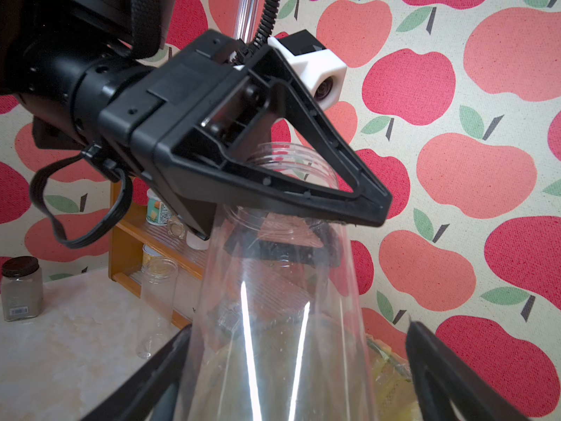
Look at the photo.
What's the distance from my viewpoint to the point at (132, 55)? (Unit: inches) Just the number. 5.1
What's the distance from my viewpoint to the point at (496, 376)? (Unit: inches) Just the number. 16.7
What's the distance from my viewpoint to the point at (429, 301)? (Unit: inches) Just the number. 19.1
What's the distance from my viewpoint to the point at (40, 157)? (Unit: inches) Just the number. 20.8
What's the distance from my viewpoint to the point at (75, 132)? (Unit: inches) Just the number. 5.3
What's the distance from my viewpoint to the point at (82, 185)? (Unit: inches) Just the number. 23.6
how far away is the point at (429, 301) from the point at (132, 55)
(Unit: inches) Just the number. 23.4
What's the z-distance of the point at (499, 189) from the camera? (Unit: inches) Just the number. 15.7
